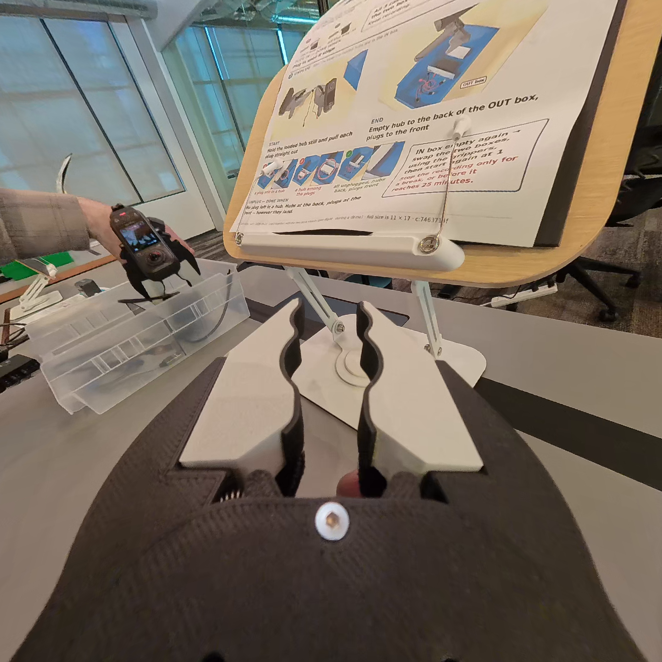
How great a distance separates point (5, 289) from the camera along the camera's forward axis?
52.43 inches

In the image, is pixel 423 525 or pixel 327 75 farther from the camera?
pixel 327 75

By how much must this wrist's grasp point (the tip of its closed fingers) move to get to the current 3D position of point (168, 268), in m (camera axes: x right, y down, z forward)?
(-0.219, -0.070, 0.222)

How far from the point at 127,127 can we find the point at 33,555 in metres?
5.583

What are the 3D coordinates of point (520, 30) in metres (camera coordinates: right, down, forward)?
(0.117, -0.186, 0.172)

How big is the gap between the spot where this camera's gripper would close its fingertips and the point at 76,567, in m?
0.127

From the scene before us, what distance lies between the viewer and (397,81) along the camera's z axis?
220 mm

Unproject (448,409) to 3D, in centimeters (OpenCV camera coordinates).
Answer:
(3.2, 2.2, 7.6)

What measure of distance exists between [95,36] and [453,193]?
5881 mm

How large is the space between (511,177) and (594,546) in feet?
0.749

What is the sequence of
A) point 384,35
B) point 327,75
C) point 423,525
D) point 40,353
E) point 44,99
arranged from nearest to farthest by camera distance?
point 423,525 → point 384,35 → point 327,75 → point 40,353 → point 44,99

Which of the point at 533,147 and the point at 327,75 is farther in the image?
the point at 327,75

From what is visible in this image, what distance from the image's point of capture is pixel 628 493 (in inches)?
7.52

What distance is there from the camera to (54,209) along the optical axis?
37.7cm

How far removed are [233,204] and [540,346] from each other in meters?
0.392

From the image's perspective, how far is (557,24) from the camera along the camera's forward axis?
0.161 meters

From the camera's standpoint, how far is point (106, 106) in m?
3.806

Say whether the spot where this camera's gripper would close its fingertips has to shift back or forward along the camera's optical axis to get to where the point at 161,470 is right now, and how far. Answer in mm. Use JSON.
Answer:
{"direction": "back", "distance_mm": 91}

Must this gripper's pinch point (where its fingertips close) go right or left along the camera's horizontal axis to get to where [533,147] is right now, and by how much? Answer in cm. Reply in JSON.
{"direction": "right", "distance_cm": 10.5}

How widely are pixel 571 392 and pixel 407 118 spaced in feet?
0.919

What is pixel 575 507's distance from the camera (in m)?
0.191

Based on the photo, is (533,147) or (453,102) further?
(453,102)

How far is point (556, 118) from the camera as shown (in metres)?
0.149

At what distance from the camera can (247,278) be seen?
710 millimetres

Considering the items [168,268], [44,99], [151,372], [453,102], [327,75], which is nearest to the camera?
[453,102]

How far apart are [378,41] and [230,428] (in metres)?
0.329

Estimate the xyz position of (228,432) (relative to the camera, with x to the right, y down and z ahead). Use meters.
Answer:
(-0.026, 0.025, 0.069)
